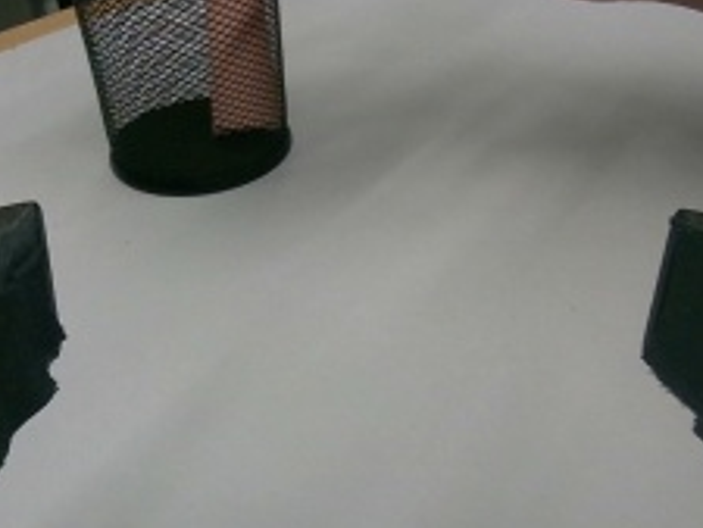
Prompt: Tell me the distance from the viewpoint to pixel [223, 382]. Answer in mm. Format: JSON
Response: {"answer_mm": 201}

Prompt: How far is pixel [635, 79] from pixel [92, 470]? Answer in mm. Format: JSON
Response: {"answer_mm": 318}

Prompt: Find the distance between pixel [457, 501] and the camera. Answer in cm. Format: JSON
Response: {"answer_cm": 16.9}

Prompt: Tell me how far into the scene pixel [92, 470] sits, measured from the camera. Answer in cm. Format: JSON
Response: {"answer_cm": 17.6}

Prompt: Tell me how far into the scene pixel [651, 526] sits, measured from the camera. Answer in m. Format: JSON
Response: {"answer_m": 0.164}

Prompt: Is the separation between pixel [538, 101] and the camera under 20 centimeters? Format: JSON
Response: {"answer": false}

